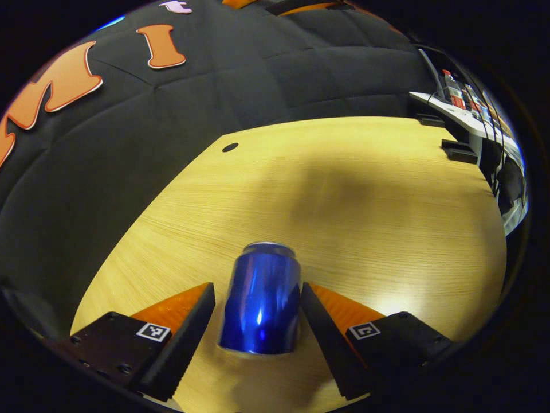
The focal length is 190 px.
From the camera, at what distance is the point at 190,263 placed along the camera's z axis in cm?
22.8

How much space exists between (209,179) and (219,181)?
3.3 cm

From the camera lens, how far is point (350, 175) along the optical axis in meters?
0.27

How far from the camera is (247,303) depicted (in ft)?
0.36

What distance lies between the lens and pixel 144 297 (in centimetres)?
19.5

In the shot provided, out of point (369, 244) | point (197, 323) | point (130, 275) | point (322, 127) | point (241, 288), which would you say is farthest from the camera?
point (322, 127)

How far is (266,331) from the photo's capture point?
0.307 ft

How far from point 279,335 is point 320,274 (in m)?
0.09

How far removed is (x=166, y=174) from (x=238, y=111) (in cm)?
43.1

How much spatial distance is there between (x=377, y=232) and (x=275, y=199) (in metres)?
0.15

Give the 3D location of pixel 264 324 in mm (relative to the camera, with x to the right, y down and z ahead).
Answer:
(-4, 88, 97)

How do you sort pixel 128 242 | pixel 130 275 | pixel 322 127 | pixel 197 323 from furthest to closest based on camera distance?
pixel 322 127
pixel 128 242
pixel 130 275
pixel 197 323

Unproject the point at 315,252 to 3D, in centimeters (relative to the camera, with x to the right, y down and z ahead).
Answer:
(4.6, 5.7, 19.4)

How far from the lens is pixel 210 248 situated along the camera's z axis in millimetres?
239

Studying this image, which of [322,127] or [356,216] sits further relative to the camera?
[322,127]

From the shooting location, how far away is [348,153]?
306mm

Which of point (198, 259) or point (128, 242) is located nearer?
point (198, 259)

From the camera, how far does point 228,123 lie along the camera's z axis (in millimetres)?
607

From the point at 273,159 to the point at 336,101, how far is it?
1.808 ft

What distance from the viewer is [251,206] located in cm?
27.8

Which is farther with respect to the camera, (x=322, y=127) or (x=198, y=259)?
(x=322, y=127)

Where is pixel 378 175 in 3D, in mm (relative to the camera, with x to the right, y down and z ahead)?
(160, -53, 248)
